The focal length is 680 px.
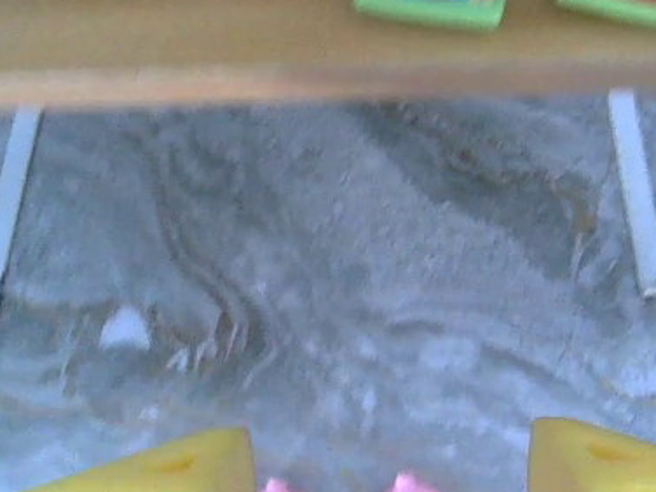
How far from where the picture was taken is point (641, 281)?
27.5cm

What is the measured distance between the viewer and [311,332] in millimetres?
284

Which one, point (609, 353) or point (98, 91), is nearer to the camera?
point (98, 91)

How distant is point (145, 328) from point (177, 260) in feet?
0.102

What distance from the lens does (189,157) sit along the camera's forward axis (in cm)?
31.9

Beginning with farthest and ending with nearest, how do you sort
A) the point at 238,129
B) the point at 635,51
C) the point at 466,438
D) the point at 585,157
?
the point at 238,129 > the point at 585,157 > the point at 466,438 > the point at 635,51

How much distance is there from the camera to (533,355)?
0.271 meters

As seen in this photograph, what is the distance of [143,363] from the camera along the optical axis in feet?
0.939

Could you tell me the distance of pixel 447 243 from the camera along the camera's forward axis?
0.957ft

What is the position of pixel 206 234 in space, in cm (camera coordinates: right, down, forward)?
(-5.2, -0.5, 30.4)

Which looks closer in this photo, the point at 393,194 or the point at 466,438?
the point at 466,438

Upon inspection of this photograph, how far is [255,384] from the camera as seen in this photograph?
27.9 cm

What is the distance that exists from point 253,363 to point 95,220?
0.325ft

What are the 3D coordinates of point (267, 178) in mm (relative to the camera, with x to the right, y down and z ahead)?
(-27, -31, 311)

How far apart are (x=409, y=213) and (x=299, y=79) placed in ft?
0.545

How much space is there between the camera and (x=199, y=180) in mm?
314

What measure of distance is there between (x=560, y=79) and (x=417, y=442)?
0.555 feet

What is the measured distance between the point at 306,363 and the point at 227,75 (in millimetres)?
163

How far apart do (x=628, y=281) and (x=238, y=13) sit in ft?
0.683

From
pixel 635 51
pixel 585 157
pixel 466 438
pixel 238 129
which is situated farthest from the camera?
pixel 238 129

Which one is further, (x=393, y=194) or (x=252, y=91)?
(x=393, y=194)

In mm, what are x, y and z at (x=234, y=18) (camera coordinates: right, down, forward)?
(-20, -48, 142)

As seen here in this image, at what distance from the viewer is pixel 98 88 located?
0.143 meters
